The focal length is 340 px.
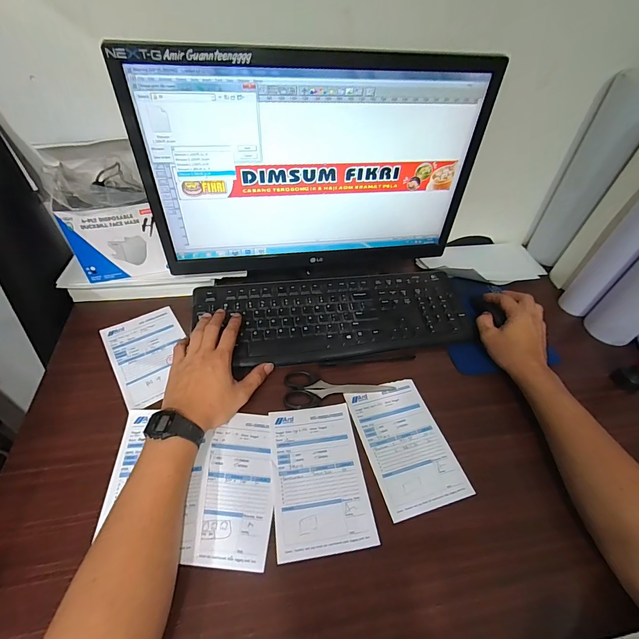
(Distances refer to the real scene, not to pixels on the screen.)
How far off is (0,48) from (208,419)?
49.1 centimetres

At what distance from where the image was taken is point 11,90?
16.56 inches

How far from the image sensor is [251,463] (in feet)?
1.328

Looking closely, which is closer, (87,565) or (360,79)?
(87,565)

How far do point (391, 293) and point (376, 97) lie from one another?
0.288 m

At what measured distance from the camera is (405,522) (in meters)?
0.372

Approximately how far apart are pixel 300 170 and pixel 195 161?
0.425ft

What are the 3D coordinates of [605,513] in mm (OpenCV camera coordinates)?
(298, 202, 356)

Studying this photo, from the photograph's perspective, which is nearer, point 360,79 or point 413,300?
point 360,79

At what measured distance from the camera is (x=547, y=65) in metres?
0.579

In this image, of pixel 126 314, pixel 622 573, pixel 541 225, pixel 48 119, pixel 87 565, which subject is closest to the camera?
pixel 87 565

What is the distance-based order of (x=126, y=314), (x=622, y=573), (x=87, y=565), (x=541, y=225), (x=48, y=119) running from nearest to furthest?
(x=87, y=565)
(x=622, y=573)
(x=48, y=119)
(x=126, y=314)
(x=541, y=225)

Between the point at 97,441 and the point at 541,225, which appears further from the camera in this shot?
the point at 541,225

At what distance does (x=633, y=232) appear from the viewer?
0.499 metres

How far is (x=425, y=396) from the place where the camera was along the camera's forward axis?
48.3 centimetres

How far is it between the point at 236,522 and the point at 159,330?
30.8cm

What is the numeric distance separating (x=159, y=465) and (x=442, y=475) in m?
0.319

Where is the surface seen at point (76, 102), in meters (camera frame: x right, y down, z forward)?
(-0.312, -0.279, 0.438)

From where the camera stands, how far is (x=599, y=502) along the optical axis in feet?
1.186

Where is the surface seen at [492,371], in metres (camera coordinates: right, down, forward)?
(0.257, 0.077, 0.506)

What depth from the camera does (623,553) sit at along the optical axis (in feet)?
1.107

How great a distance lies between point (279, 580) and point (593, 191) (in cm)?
73.8

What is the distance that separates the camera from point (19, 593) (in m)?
0.313
